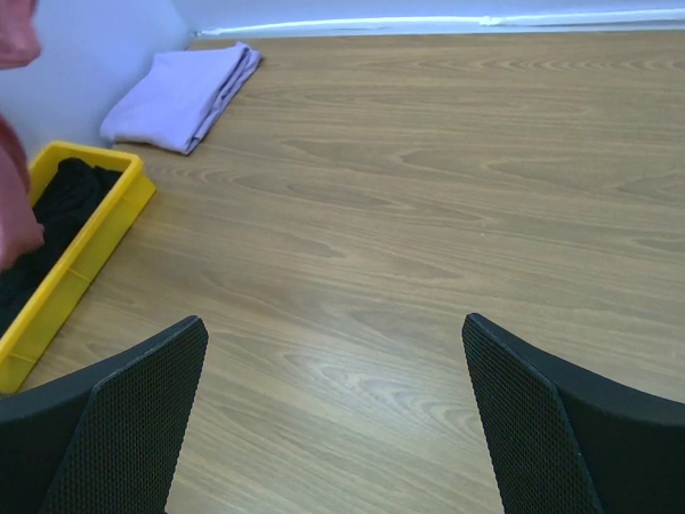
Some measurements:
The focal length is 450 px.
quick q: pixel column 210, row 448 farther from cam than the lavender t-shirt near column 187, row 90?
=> nope
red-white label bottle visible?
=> nope
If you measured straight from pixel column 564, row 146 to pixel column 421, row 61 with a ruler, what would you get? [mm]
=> 251mm
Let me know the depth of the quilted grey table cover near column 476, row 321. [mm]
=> not in view
